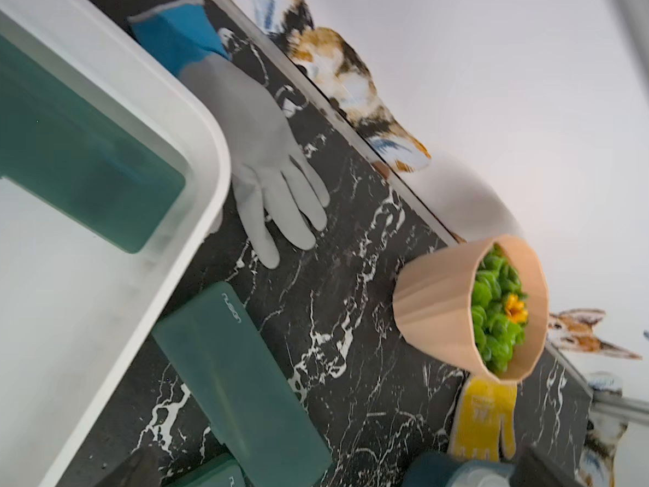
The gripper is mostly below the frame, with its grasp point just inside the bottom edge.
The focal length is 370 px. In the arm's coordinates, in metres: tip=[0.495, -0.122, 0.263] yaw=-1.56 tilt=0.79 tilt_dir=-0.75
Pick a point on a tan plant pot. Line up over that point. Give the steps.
Tan plant pot: pixel (436, 277)
Spot straight below the gripper: (169, 350)
Offset right in the picture ≈ 0.236 m
Offset up in the picture ≈ 0.052 m
Picture right, in the arm's axes = (cos(yaw), sin(yaw)) = (cos(-1.56), sin(-1.56)) = (0.011, -1.000)
Picture up, in the arm's axes = (-sin(yaw), cos(yaw)) = (1.000, 0.011)
Move = offset right * picture right + offset up * picture up = 0.236 * (0.011, -1.000) + 0.052 * (1.000, 0.011) = (0.055, -0.235) m
New position = tip + move = (0.495, -0.122) + (0.055, -0.235) = (0.550, -0.357) m
Distance to move = sqrt(0.055^2 + (-0.235)^2) = 0.241 m
Lined up before moving (within 0.02 m)? 0.241 >= 0.02, so no
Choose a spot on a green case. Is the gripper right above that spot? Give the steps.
Green case: pixel (210, 341)
Spot straight below the gripper: (169, 350)
Offset right in the picture ≈ 0.029 m
Offset up in the picture ≈ 0.004 m
Picture right, in the arm's axes = (cos(yaw), sin(yaw)) = (cos(-1.56), sin(-1.56)) = (0.011, -1.000)
Picture up, in the arm's axes = (-sin(yaw), cos(yaw)) = (1.000, 0.011)
Move = offset right * picture right + offset up * picture up = 0.029 * (0.011, -1.000) + 0.004 * (1.000, 0.011) = (0.004, -0.029) m
New position = tip + move = (0.495, -0.122) + (0.004, -0.029) = (0.499, -0.151) m
Distance to move = sqrt(0.004^2 + (-0.029)^2) = 0.029 m
Lined up (within 0.02 m)? 0.029 >= 0.02, so no
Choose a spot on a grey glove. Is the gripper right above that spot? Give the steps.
Grey glove: pixel (276, 182)
Spot straight below the gripper: (169, 350)
Offset right in the picture ≈ 0.083 m
Offset up in the picture ≈ 0.133 m
Picture right, in the arm's axes = (cos(yaw), sin(yaw)) = (cos(-1.56), sin(-1.56)) = (0.011, -1.000)
Picture up, in the arm's axes = (-sin(yaw), cos(yaw)) = (1.000, 0.011)
Move = offset right * picture right + offset up * picture up = 0.083 * (0.011, -1.000) + 0.133 * (1.000, 0.011) = (0.134, -0.082) m
New position = tip + move = (0.495, -0.122) + (0.134, -0.082) = (0.629, -0.204) m
Distance to move = sqrt(0.134^2 + (-0.082)^2) = 0.157 m
Lined up (within 0.02 m)? 0.157 >= 0.02, so no
